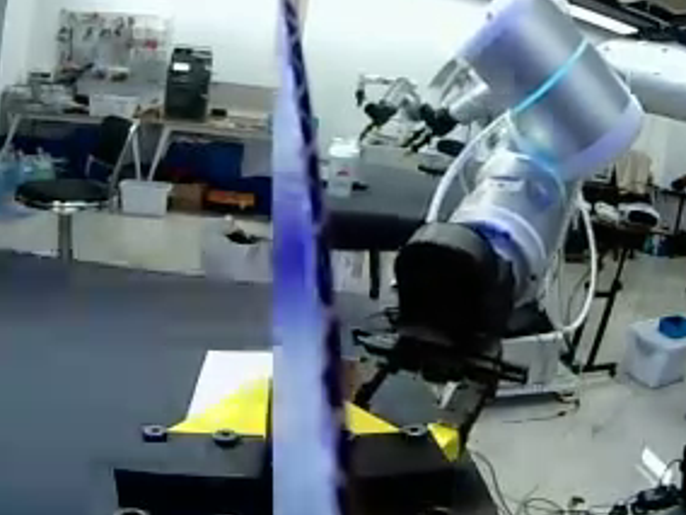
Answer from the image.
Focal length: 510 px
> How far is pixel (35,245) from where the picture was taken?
about 2.73m
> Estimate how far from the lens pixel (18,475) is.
about 0.27m
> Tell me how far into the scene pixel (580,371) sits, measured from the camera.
about 2.18m
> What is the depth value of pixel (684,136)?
about 5.06m
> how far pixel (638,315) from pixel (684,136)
about 3.39m
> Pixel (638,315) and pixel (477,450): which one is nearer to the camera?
pixel (477,450)
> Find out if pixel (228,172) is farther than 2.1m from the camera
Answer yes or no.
yes
